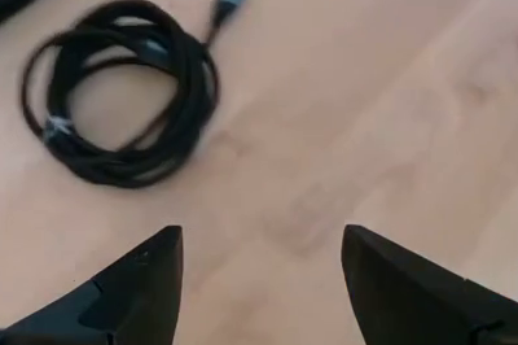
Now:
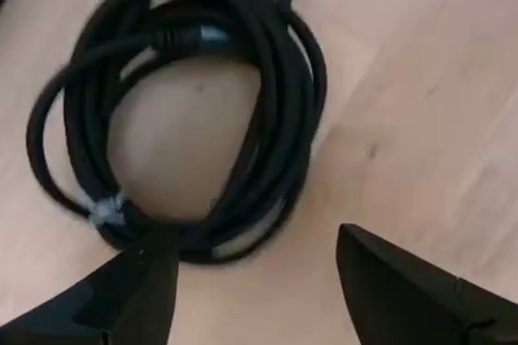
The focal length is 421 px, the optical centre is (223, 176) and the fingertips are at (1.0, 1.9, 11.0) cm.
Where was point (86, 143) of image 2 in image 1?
[56, 89]
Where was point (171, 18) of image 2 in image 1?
[132, 30]
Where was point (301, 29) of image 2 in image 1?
[209, 64]
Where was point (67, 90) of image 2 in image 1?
[60, 50]
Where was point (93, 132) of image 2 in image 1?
[68, 81]
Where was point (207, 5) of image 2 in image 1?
[155, 29]
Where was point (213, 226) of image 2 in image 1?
[122, 157]
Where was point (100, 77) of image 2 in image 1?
[80, 52]
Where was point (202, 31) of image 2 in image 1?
[148, 42]
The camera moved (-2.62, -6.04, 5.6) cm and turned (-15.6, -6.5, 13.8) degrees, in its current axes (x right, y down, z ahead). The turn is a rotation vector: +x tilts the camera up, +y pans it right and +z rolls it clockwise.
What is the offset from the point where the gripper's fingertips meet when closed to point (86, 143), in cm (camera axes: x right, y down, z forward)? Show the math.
Same point in image 1: (56, 89)
Lens distortion: small
With the camera's turn undone = (56, 89) rotated by (15.6, 6.5, -13.8) degrees = (67, 7)
Shift in y = 7 - 143 = -136 px
Pixels from centre = 7 - 176 = -169 px
Depth = (focal length · move down - pixels from centre · move ahead) / shift = (421 · (-6.04) - (-169) · 5.6) / (-136) = (-2542.84 - (-946.4)) / (-136) = -1596.44 / (-136) = 11.7 cm
Right of the camera = (x - centre x) · depth / focal length = (86 - 223) · 11.7 / 421 = -3.8 cm
Down from the camera = (y - centre y) · depth / focal length = (143 - 176) · 11.7 / 421 = -0.9 cm
From the fingertips = (right, down, depth) - fingertips = (-3.8, -0.9, 11.7) - (1.0, 1.9, 11.0) = (-4.8, -2.8, 0.7) cm
Is that point where the fingertips would close? no
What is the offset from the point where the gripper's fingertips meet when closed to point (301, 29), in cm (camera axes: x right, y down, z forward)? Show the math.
Same point in image 1: (209, 64)
Lens distortion: small
With the camera's turn undone = (209, 64) rotated by (15.6, 6.5, -13.8) degrees = (213, -69)
Shift in y = -69 - 29 = -98 px
Pixels from centre = -69 - 176 = -245 px
Depth = (focal length · move down - pixels from centre · move ahead) / shift = (421 · (-6.04) - (-245) · 5.6) / (-98) = (-2542.84 - (-1372)) / (-98) = -1170.84 / (-98) = 11.9 cm
Right of the camera = (x - centre x) · depth / focal length = (301 - 223) · 11.9 / 421 = 2.2 cm
Down from the camera = (y - centre y) · depth / focal length = (29 - 176) · 11.9 / 421 = -4.2 cm
From the fingertips = (right, down, depth) - fingertips = (2.2, -4.2, 11.9) - (1.0, 1.9, 11.0) = (1.2, -6.1, 0.9) cm
Is that point where the fingertips would close? no
